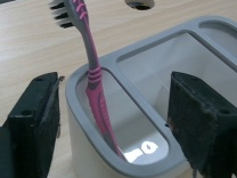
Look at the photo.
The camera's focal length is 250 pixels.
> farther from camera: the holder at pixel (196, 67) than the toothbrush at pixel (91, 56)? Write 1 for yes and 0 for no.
1
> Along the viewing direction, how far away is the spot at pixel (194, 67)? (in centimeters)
22.0 centimeters
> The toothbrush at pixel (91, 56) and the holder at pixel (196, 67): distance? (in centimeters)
11.1 centimeters
